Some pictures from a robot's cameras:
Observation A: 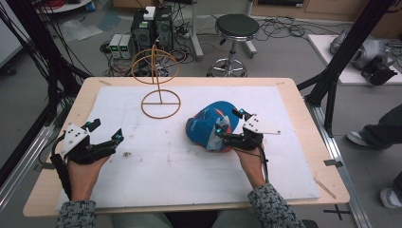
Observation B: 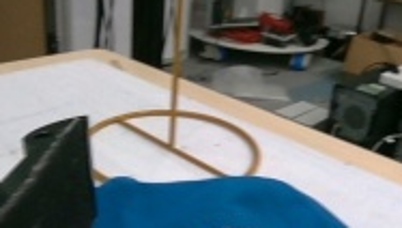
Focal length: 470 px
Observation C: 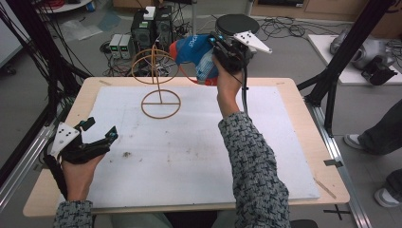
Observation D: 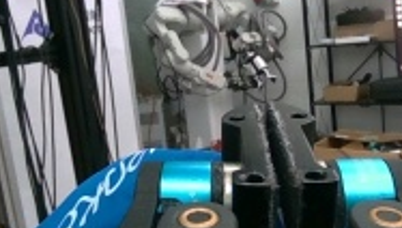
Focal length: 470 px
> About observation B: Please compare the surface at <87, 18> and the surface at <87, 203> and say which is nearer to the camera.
the surface at <87, 203>
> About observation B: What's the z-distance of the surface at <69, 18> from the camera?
approximately 201 cm
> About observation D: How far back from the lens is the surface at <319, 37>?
approximately 331 cm
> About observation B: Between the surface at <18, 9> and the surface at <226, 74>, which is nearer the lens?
the surface at <18, 9>
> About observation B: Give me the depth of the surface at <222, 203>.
approximately 13 cm
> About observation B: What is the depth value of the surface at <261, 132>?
approximately 47 cm
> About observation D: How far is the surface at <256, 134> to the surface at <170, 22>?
approximately 291 cm
